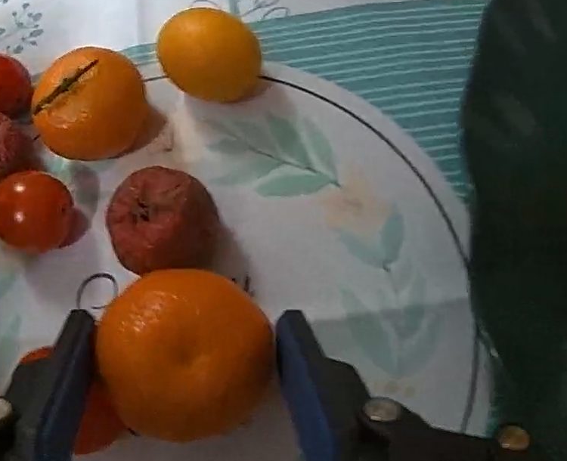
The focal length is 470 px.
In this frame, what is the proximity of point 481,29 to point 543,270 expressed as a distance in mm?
73

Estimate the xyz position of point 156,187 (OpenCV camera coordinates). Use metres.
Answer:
(-0.034, -0.012, 0.121)

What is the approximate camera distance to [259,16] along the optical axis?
0.164 metres

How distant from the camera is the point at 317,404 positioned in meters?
0.087

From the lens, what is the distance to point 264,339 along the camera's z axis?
4.44 inches

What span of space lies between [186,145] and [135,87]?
1.05 inches

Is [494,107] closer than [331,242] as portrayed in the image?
Yes

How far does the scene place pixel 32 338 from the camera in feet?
0.456

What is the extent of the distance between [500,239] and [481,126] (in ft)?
0.102

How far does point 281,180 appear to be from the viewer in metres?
0.147

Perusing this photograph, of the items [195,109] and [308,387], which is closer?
[308,387]

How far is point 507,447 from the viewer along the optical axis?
0.074 m

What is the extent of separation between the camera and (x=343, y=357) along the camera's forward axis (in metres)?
0.132

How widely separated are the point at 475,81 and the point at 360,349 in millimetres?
83

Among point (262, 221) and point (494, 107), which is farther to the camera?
point (262, 221)

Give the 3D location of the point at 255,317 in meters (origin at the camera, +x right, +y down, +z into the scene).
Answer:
(-0.007, 0.022, 0.113)

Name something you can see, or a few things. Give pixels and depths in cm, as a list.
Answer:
- mandarin (184, 352): 10.0 cm
- dark green leaf dish (562, 43): 13.3 cm

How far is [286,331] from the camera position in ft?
0.368
